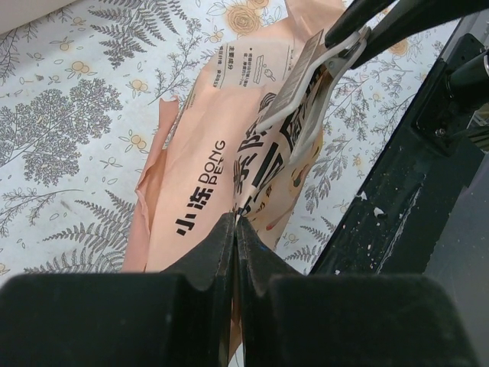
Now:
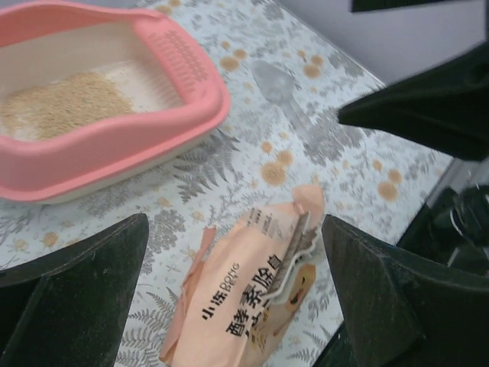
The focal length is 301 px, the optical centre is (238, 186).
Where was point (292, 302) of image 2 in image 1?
[295, 183]
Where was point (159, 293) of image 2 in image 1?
[95, 199]
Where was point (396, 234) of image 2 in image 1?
[407, 97]
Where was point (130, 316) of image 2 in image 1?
[56, 236]
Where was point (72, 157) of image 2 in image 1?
out of view
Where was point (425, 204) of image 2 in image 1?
[440, 59]
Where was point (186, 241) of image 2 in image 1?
[126, 123]
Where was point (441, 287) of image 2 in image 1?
on the gripper
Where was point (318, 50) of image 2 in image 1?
out of view
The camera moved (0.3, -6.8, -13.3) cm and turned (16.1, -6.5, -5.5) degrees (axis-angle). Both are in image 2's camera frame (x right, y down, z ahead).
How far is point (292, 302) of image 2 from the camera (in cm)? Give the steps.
Same point in image 1: (295, 183)
Lens distortion: small
With the camera's turn undone = (295, 183) rotated by (-16.1, 6.5, 5.5) degrees = (330, 279)
Shift in x = 330 - 292 = 38 px
Pixels from centre = 330 - 238 = 92 px
Depth = (focal length * move right - pixels from centre * move ahead) / shift = (301 * 0.3 - 92 * (-13.3)) / 38 = (90.3 - (-1223.6)) / 38 = 1313.9 / 38 = 34.6 cm
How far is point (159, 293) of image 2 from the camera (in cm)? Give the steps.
Same point in image 1: (95, 199)
Lens distortion: small
With the camera's turn undone = (95, 199) rotated by (-16.1, 6.5, 5.5) degrees = (125, 272)
Shift in x = 125 - 159 = -34 px
Pixels from centre = 125 - 238 = -113 px
Depth = (focal length * move right - pixels from centre * move ahead) / shift = (301 * 0.3 - (-113) * (-13.3)) / (-34) = (90.3 - 1502.9) / (-34) = -1412.6 / (-34) = 41.5 cm
